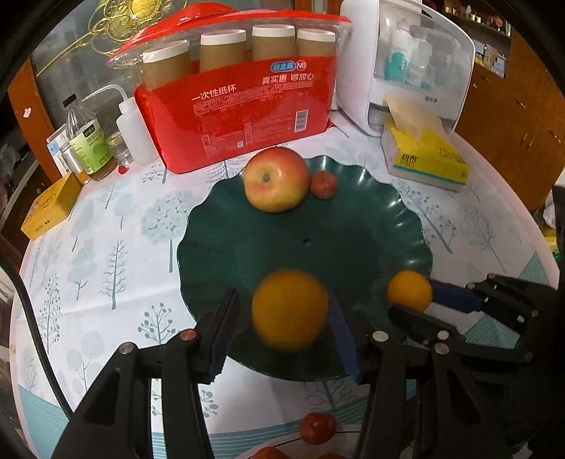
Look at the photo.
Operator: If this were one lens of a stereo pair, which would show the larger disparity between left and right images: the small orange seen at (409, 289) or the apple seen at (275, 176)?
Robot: the small orange
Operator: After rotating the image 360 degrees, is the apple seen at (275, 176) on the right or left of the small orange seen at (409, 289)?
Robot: left
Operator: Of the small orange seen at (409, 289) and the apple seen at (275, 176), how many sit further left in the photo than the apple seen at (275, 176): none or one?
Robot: none
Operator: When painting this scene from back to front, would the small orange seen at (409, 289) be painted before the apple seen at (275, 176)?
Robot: no
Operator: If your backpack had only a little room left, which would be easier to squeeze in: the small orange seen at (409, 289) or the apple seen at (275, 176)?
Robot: the small orange
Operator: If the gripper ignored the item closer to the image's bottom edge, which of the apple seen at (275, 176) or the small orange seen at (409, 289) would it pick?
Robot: the apple
